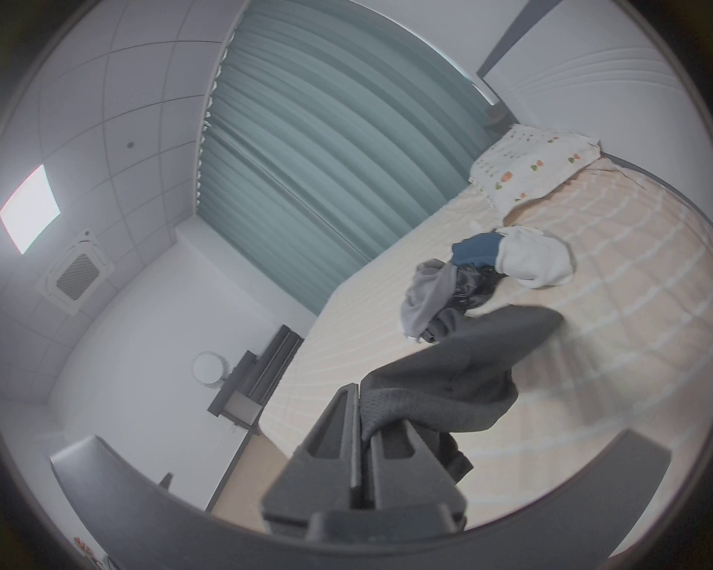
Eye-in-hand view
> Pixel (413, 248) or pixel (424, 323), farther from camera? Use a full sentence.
Given pixel (413, 248) and pixel (424, 323), the farther one from the lens is pixel (413, 248).
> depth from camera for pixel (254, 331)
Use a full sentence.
In this image, the depth of pixel (254, 331) is roughly 9.4 feet.
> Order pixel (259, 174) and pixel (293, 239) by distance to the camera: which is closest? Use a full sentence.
Of pixel (259, 174) and pixel (293, 239), the shallower in depth is pixel (259, 174).
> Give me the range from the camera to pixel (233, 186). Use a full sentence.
The image puts pixel (233, 186) at a depth of 6.5 feet.
